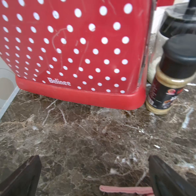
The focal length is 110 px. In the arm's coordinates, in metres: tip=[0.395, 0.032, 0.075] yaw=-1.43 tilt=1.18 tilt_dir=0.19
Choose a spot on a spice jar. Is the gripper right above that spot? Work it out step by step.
Spice jar: at (173, 75)
Spot straight below the gripper: (100, 173)
Gap right in the image ≈ 0.089 m
Gap up in the image ≈ 0.070 m
Image right, in the arm's axes = (cos(yaw), sin(yaw)) = (cos(-1.43), sin(-1.43)) = (0.140, -0.990)
Image up, in the arm's axes = (-sin(yaw), cos(yaw)) = (0.990, 0.140)
Move = gap right × image right + gap up × image up = 0.089 × (0.140, -0.990) + 0.070 × (0.990, 0.140) = (0.082, -0.078) m
New position = tip + move = (0.395, 0.032) + (0.082, -0.078) = (0.477, -0.046) m
Distance to move = √(0.082² + (-0.078)²) = 0.113 m
Lined up (within 0.02 m)? 0.113 ≥ 0.02, so no
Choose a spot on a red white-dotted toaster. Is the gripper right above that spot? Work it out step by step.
Red white-dotted toaster: at (73, 50)
Spot straight below the gripper: (100, 173)
Gap right in the image ≈ -0.018 m
Gap up in the image ≈ 0.104 m
Image right, in the arm's axes = (cos(yaw), sin(yaw)) = (cos(-1.43), sin(-1.43)) = (0.140, -0.990)
Image up, in the arm's axes = (-sin(yaw), cos(yaw)) = (0.990, 0.140)
Move = gap right × image right + gap up × image up = -0.018 × (0.140, -0.990) + 0.104 × (0.990, 0.140) = (0.100, 0.032) m
New position = tip + move = (0.395, 0.032) + (0.100, 0.032) = (0.495, 0.064) m
Distance to move = √(0.100² + 0.032²) = 0.105 m
Lined up (within 0.02 m)? 0.105 ≥ 0.02, so no
